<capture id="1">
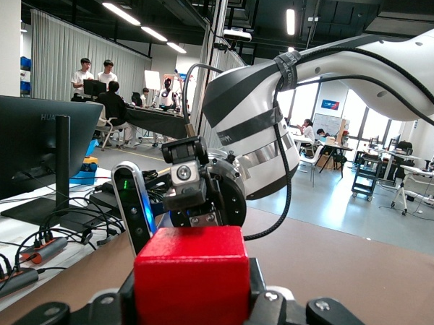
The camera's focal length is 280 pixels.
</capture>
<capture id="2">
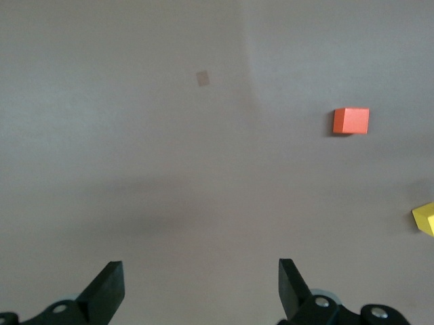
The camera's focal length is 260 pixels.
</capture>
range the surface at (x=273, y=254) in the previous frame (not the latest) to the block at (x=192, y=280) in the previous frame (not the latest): 88.1 centimetres
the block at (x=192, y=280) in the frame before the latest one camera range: 11.7 centimetres
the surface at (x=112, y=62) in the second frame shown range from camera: 54.5 centimetres
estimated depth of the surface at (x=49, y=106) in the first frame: 84.4 centimetres
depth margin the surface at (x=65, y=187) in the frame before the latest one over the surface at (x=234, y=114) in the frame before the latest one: 50.2 centimetres
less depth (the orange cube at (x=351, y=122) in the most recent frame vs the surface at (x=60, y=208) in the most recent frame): the orange cube at (x=351, y=122) in the most recent frame
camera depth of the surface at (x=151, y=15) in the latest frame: 52.9 centimetres
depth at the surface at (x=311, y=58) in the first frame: 41.4 centimetres
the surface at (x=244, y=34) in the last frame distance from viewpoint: 53.1 centimetres
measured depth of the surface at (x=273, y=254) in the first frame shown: 93.5 centimetres
